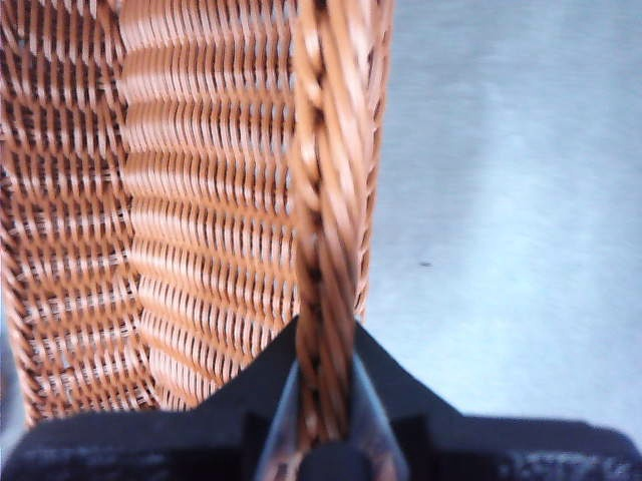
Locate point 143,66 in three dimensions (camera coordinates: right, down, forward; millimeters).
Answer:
(-96, -90, 236)

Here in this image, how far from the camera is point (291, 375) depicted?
3.66 inches

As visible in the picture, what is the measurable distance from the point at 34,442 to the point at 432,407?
0.202 feet

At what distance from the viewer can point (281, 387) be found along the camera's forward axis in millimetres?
88

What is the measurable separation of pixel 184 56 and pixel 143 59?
0.035 m

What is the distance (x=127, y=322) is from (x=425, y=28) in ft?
0.895

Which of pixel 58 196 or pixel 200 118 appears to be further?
pixel 58 196

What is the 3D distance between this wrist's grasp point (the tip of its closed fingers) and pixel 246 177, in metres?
0.089

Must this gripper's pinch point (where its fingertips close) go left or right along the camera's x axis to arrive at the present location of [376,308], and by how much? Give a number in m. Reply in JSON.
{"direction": "right", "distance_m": 0.035}

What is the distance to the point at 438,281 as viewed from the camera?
328 millimetres

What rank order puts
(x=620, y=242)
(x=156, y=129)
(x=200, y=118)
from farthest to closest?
1. (x=620, y=242)
2. (x=156, y=129)
3. (x=200, y=118)

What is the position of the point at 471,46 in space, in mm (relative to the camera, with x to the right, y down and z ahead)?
(98, -133, 313)

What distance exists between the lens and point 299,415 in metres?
0.086

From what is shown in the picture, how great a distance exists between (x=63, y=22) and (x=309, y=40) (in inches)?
8.17

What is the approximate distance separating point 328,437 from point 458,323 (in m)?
0.242

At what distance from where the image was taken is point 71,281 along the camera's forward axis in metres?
0.246

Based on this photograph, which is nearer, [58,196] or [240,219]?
[240,219]

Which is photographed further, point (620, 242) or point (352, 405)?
point (620, 242)

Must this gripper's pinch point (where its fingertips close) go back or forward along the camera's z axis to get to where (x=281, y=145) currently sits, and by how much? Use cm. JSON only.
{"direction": "forward", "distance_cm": 4.7}

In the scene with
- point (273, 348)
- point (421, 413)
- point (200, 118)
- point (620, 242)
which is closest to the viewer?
point (421, 413)

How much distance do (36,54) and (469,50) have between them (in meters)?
0.262

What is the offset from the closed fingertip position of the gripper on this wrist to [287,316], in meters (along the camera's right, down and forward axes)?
(-0.017, 0.006, 0.054)

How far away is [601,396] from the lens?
1.054ft

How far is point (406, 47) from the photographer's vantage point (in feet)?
1.045

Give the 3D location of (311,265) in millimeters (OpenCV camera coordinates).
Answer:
(-4, 6, 100)

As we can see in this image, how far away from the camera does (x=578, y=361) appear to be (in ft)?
1.054

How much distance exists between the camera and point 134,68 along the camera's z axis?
241 millimetres
